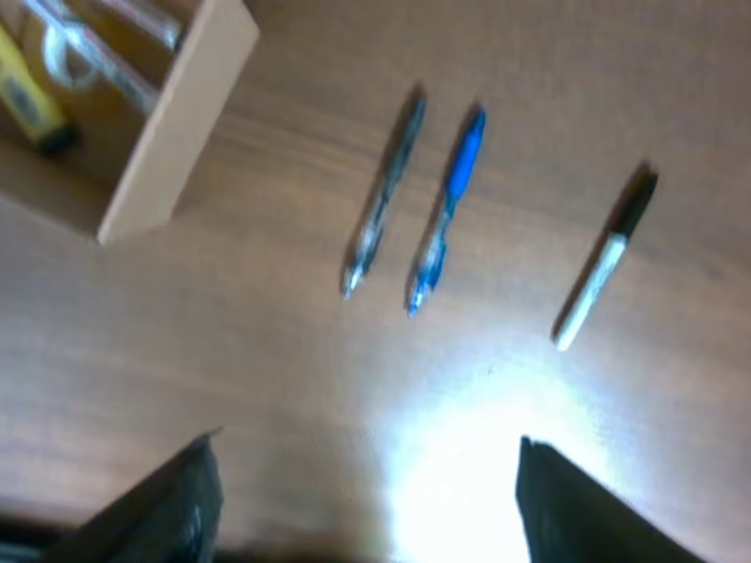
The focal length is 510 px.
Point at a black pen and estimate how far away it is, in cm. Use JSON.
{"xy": [615, 244], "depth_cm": 35.2}
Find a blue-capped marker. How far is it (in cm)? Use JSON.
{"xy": [434, 252], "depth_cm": 35.2}
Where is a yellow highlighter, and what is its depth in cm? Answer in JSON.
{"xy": [38, 127], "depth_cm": 30.4}
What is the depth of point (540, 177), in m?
0.348
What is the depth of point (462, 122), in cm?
33.6
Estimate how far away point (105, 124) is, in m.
0.318
